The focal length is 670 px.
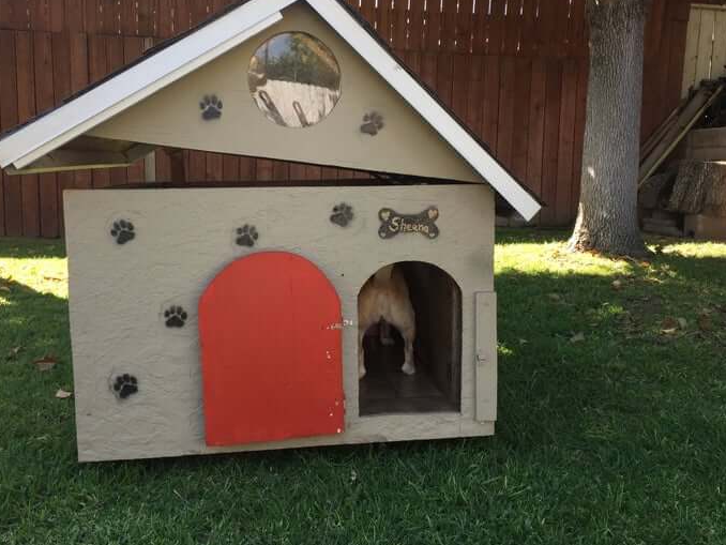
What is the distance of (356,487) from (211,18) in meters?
2.15

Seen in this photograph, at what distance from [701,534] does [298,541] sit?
1.60 m

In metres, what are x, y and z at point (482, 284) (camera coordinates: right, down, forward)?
(0.60, 0.06, 3.35)

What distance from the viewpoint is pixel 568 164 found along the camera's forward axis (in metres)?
10.0

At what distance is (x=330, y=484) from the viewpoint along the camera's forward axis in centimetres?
308

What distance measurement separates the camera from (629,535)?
269 centimetres

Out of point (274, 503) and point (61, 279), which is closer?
point (274, 503)

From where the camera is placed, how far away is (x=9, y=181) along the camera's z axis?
28.7ft

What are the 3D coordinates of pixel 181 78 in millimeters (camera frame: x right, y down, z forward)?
(-810, -865, 2974)

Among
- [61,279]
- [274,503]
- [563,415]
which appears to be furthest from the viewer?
[61,279]

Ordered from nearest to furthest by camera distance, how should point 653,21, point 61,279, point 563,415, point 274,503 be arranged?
point 274,503 → point 563,415 → point 61,279 → point 653,21

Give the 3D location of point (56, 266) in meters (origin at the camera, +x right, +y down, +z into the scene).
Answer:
(-3.29, -0.07, 7.21)

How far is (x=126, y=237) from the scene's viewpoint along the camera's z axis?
10.1 feet

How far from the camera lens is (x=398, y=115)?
124 inches

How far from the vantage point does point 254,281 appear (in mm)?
3106

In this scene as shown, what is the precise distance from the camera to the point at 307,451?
3.42 metres

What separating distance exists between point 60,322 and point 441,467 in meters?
3.64

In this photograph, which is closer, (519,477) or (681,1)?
(519,477)

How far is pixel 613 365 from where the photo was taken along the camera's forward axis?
4475mm

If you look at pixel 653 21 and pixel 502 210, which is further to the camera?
pixel 653 21

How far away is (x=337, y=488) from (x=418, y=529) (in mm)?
452

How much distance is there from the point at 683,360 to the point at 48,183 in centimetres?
781

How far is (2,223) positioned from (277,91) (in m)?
7.18
